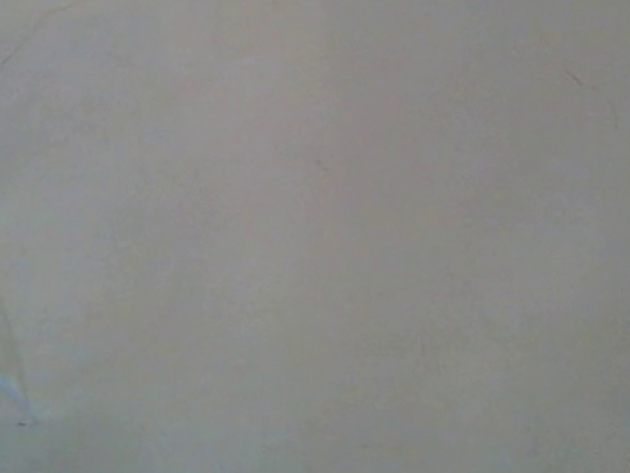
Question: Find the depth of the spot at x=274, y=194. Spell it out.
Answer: Two hundred thirteen millimetres

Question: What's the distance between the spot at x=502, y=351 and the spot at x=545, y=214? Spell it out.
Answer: Forty-five millimetres

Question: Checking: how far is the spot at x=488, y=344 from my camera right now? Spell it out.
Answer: One hundred seventy-nine millimetres

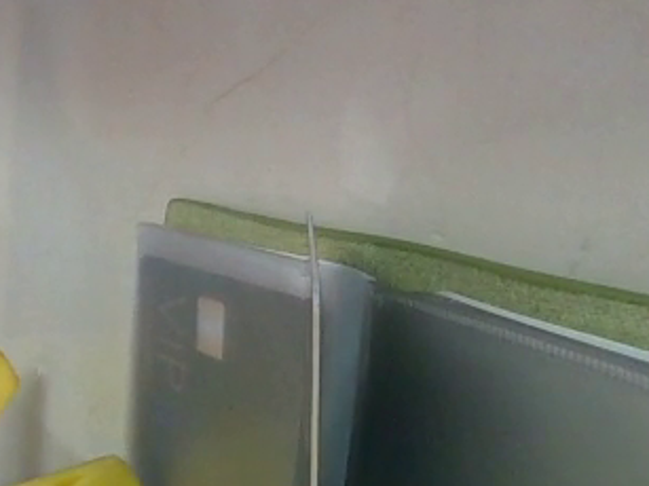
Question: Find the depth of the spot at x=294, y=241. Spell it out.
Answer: One hundred fifty millimetres

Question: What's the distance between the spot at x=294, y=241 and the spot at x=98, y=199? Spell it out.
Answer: Ninety-four millimetres

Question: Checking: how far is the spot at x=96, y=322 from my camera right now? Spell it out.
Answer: Two hundred twenty-four millimetres

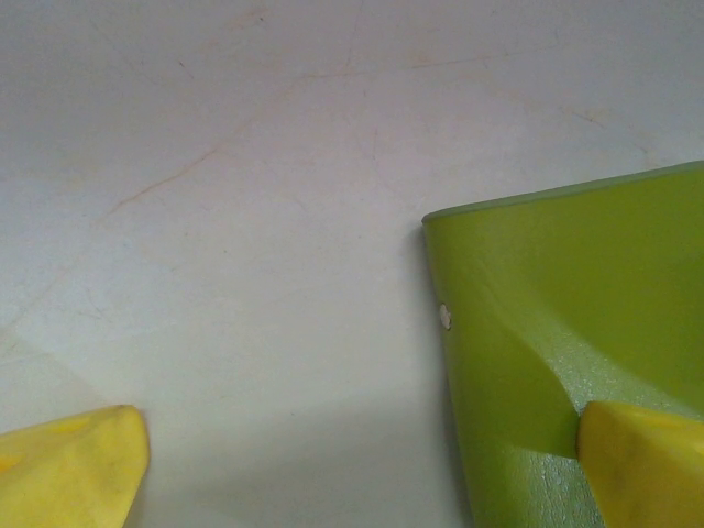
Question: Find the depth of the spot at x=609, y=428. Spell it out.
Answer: Eighty-two millimetres

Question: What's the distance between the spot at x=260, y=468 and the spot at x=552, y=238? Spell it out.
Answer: Eighty-two millimetres

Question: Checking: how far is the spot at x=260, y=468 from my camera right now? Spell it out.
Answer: Ninety-eight millimetres

